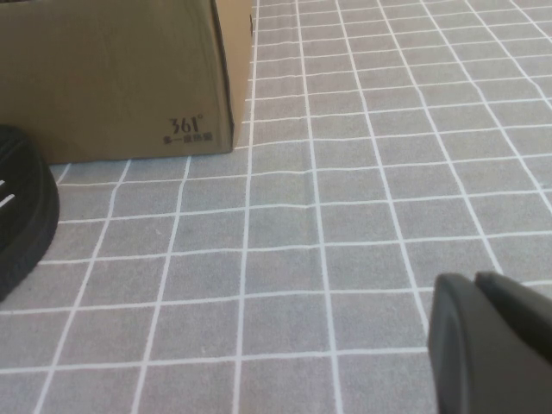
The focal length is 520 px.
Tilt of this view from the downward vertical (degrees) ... 50
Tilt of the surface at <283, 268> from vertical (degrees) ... 90
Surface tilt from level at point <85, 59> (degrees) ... 86
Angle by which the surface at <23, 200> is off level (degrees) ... 9
